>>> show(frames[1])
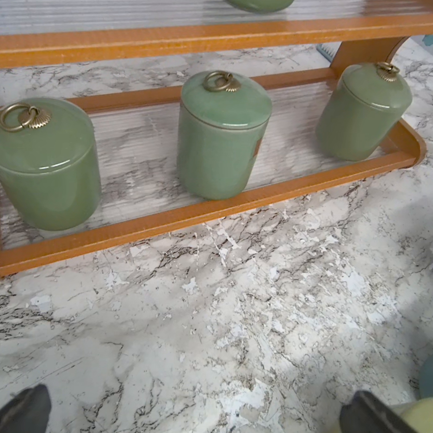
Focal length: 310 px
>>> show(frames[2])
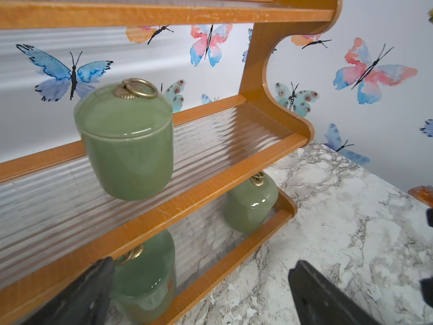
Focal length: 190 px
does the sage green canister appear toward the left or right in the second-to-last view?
right
